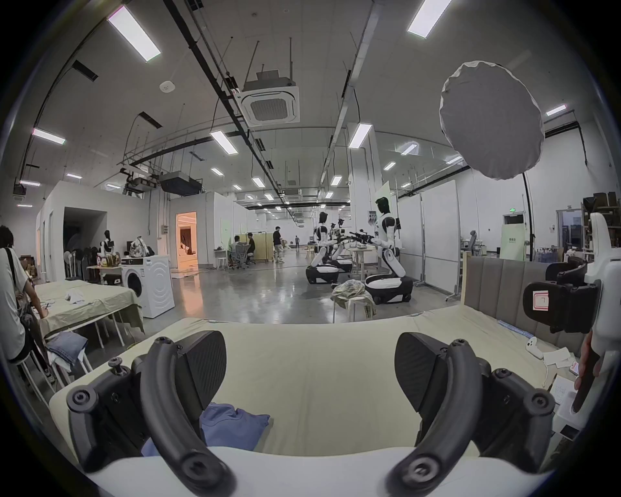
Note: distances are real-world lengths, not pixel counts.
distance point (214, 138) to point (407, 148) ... 7.53 m.
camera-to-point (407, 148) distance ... 6.65 m.
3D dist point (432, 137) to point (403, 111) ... 2.37 m.
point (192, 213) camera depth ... 6.64 m.
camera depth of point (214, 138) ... 3.49 m.
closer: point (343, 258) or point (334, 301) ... Point (334, 301).
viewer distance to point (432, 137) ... 5.74 m.
